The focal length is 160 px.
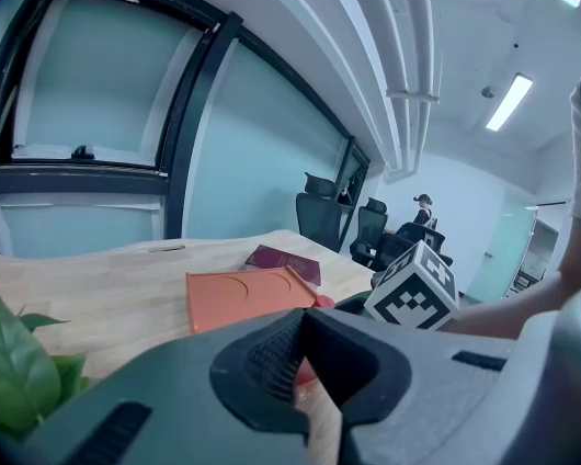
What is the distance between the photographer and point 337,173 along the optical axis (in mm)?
1946

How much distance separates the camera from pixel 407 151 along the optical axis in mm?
2022

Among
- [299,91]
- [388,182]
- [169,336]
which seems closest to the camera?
[169,336]

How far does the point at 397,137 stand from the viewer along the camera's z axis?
5.666 ft

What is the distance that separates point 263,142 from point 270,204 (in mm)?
484

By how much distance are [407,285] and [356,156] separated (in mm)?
2423

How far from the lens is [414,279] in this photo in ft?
0.39

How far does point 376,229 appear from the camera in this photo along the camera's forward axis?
2.12 m

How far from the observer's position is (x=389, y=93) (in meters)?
0.96

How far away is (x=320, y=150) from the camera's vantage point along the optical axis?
1.53 metres

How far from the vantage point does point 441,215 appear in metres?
2.52

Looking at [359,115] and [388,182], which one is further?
[388,182]

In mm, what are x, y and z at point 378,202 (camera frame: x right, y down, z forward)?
(1224, -419, 2101)

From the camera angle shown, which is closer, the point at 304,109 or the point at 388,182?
the point at 304,109

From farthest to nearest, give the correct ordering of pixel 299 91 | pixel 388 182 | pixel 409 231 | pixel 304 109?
1. pixel 388 182
2. pixel 304 109
3. pixel 299 91
4. pixel 409 231

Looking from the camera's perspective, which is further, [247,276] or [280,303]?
[247,276]

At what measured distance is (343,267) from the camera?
0.72 metres

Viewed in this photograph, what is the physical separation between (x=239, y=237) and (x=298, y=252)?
0.64m

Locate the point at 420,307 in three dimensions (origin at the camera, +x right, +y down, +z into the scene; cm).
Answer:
(11.2, 6.7, 11.4)

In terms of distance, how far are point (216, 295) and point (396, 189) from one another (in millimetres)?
3661

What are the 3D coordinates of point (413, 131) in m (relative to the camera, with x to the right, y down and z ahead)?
(1.491, -1.241, 1.520)

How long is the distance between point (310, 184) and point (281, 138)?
41.1 cm

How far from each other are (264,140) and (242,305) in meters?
1.07
